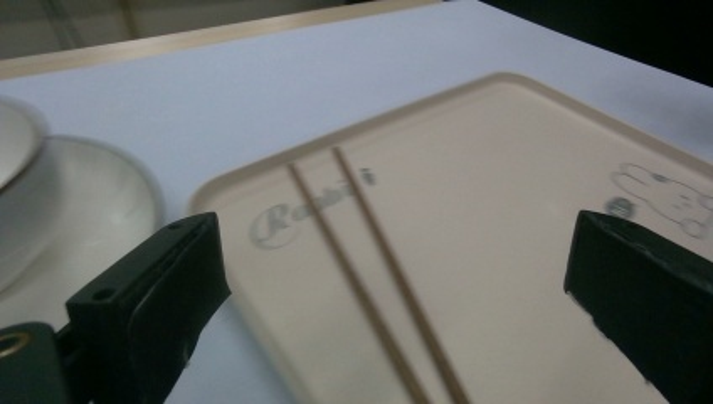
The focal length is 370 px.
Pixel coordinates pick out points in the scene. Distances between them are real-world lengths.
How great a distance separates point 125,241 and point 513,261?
0.748 ft

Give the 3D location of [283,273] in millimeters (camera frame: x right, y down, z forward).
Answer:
(-42, 40, 207)

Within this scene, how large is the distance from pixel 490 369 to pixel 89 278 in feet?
0.68

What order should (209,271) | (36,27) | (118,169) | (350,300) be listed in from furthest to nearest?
(36,27), (118,169), (350,300), (209,271)

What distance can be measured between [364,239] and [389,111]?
13.9 cm

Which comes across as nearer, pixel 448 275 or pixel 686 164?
pixel 448 275

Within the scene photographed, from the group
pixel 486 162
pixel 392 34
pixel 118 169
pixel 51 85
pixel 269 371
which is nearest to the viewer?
pixel 269 371

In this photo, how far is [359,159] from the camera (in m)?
0.28

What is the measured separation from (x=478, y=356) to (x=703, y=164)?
29.2cm

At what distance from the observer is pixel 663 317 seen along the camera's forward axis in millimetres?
67

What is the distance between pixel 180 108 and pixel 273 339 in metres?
0.23

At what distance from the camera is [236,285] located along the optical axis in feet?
0.65

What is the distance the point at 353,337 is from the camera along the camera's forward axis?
18.4 centimetres

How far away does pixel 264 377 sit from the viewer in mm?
168

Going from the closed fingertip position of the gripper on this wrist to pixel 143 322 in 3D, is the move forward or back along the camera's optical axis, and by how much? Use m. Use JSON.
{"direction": "back", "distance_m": 0.053}

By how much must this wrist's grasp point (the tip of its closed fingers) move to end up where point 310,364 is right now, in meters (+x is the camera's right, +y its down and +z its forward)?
(-0.032, 0.070, 0.059)

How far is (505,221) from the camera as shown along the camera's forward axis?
0.25 meters

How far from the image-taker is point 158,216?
0.19 m

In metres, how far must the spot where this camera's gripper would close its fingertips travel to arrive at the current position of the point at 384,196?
0.15

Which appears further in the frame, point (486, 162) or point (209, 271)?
point (486, 162)

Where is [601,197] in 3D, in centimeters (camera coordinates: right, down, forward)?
(19.0, -0.4, 28.1)

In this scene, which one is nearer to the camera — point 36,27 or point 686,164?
point 686,164

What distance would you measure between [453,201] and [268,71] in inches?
9.45

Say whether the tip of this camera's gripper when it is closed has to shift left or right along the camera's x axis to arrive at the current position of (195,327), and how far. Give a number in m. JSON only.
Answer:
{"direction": "left", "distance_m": 0.044}

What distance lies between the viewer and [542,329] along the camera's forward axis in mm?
198

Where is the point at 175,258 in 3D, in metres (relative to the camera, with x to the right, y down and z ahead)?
(-0.035, 0.011, 0.071)

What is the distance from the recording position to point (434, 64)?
0.43m
